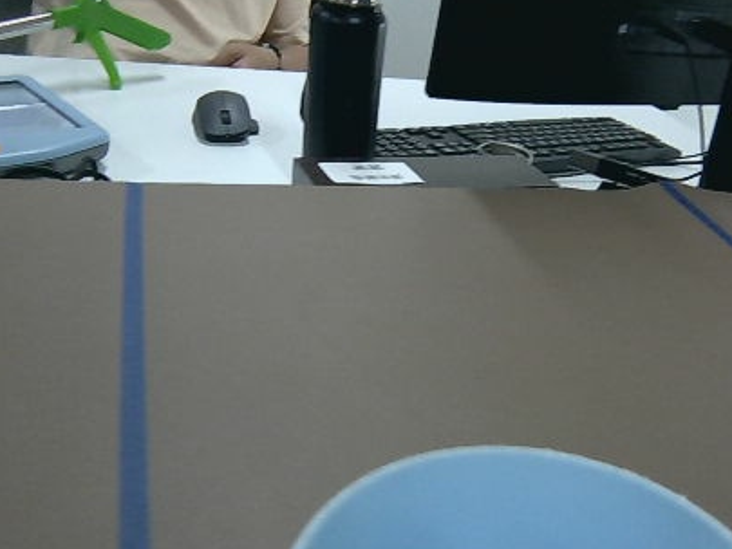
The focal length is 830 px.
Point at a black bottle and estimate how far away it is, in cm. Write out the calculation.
Position in the image: (346, 53)
Edge pixels: (310, 54), (382, 61)
Apparent size = √((382 - 310)² + (61 - 54)²) = 72 px
Actual size ≈ 6.4 cm
Distance from the camera = focal length × actual size / apparent size = 830 × 6.4 / 72 = 73.8 cm
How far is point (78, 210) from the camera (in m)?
0.50
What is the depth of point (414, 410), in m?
0.37
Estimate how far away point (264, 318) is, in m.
0.42
